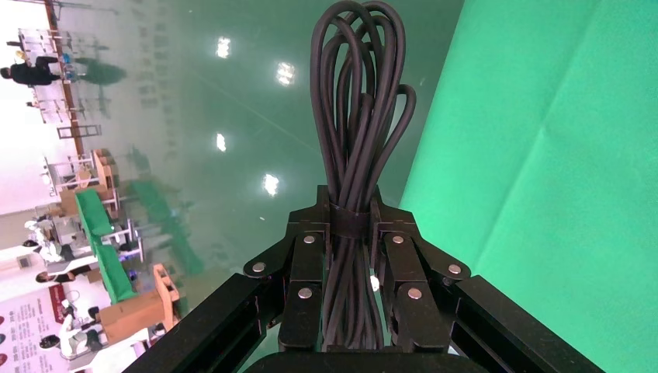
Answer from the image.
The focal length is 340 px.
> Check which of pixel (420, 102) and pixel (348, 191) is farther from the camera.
pixel (420, 102)
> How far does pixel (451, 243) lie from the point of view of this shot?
0.406 m
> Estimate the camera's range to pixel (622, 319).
0.299 m
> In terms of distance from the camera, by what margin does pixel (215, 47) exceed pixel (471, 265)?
0.293 m
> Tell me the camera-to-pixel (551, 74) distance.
0.291 m
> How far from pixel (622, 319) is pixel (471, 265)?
0.138 m
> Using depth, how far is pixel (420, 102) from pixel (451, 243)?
0.172 m
